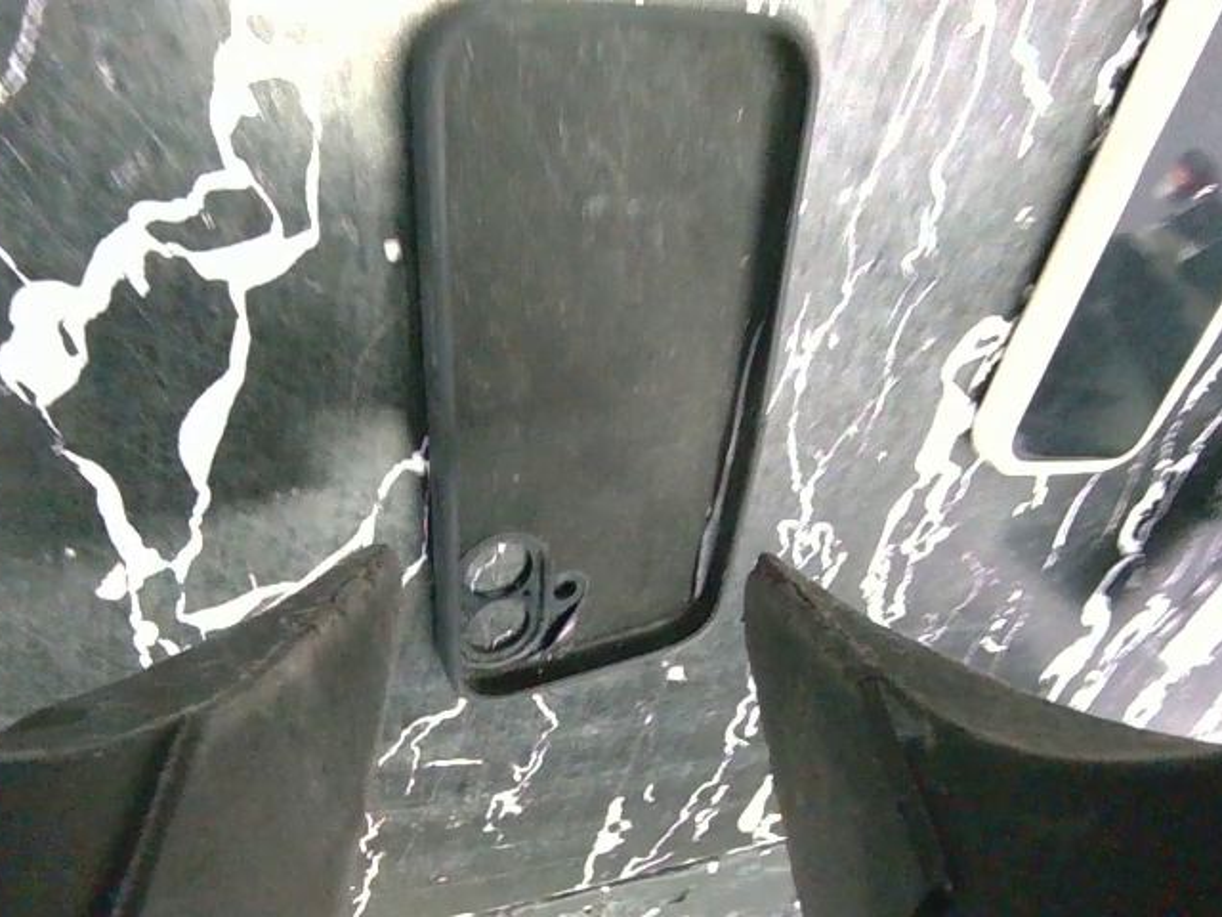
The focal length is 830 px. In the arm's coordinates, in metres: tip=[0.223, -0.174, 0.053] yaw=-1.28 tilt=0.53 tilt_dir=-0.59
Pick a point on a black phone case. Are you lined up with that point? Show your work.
Black phone case: pixel (611, 115)
Going straight down, the gripper lands at: (497, 464)
Offset right in the image ≈ 0.025 m
Offset up in the image ≈ 0.070 m
Image right, in the arm's axes = (cos(yaw), sin(yaw)) = (cos(-1.28), sin(-1.28)) = (0.287, -0.958)
Image up, in the arm's axes = (-sin(yaw), cos(yaw)) = (0.958, 0.287)
Move = offset right × image right + offset up × image up = 0.025 × (0.287, -0.958) + 0.070 × (0.958, 0.287) = (0.074, -0.004) m
New position = tip + move = (0.223, -0.174) + (0.074, -0.004) = (0.297, -0.178) m
Distance to move = √(0.074² + (-0.004)²) = 0.074 m
Lined up (within 0.02 m)? 0.074 ≥ 0.02, so no
